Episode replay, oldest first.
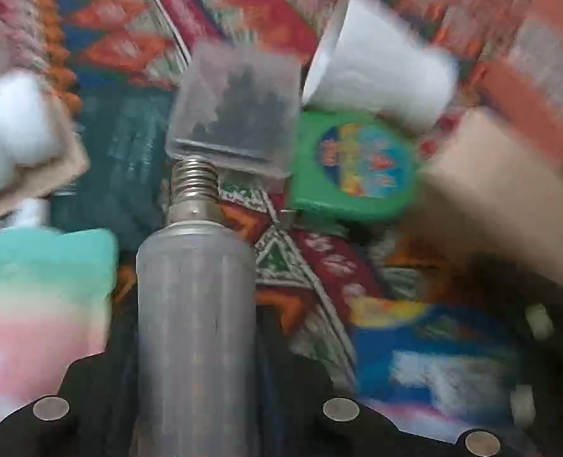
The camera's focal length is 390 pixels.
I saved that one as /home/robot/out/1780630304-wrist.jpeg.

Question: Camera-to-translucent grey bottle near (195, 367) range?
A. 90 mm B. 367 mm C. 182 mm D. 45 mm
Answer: A

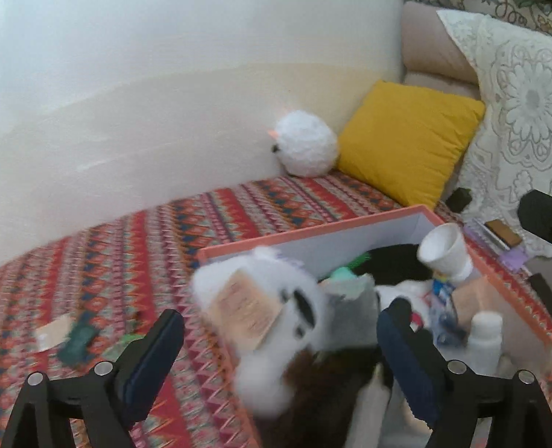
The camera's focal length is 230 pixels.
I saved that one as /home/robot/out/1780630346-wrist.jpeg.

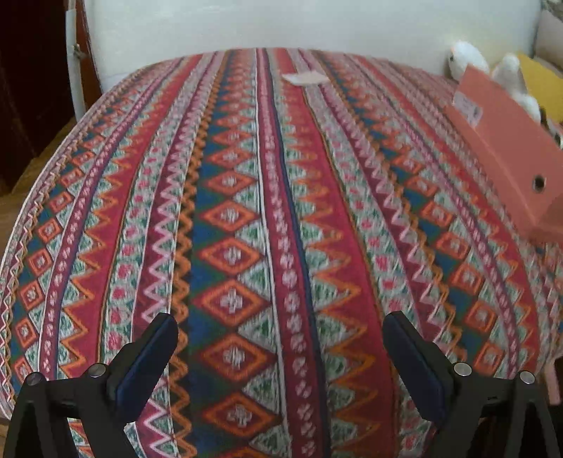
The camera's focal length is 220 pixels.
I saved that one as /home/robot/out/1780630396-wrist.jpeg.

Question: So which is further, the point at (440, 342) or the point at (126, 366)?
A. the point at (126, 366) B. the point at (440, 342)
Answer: B

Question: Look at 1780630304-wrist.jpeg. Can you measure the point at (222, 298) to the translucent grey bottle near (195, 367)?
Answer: 19 mm

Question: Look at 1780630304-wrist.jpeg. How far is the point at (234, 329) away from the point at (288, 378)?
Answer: 19 mm

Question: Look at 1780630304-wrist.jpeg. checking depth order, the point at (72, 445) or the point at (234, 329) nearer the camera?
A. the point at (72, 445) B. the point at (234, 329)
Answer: A

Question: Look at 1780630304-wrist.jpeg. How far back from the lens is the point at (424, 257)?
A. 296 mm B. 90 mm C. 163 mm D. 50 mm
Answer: C

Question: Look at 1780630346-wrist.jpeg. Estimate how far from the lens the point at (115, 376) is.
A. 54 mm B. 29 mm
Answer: A

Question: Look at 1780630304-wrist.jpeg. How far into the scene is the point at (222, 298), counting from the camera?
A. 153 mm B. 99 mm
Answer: B

